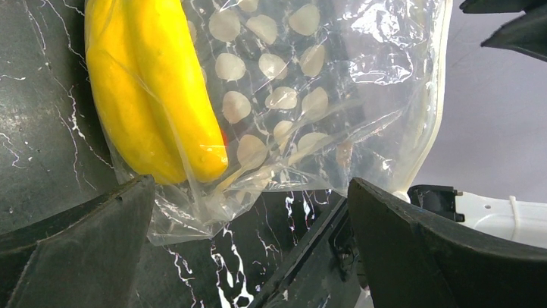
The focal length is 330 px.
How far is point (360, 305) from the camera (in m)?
0.501
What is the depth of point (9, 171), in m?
0.173
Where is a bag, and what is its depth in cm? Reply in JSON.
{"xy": [223, 130], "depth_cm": 21.3}
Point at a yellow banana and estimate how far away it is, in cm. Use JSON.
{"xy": [160, 39], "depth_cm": 18.8}
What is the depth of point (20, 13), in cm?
19.1
